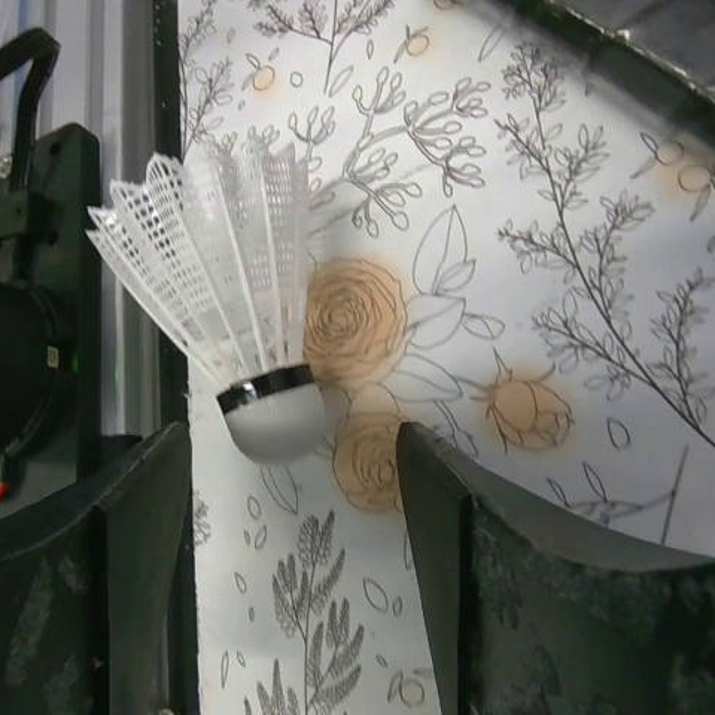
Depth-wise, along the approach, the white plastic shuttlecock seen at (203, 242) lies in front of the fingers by 30 mm.
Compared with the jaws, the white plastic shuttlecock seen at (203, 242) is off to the left.
